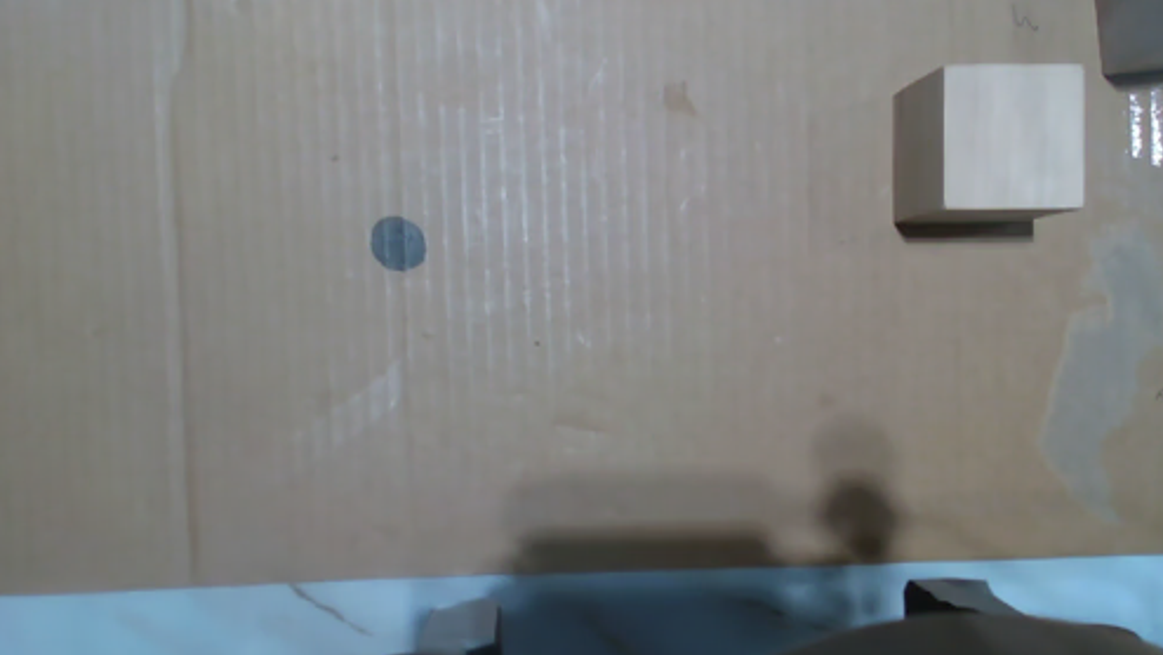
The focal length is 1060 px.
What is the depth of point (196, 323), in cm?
42.0
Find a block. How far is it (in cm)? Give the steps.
Position in the image: (989, 118)
Edge pixels: (989, 64), (989, 220)
Size in pixels = 220 - 64 = 156 px
Actual size ~ 5.3 cm
Distance = focal length * actual size / size in pixels = 1060 * 5.3 / 156 = 36.0 cm
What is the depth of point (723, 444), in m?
0.421
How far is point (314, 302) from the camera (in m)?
0.420
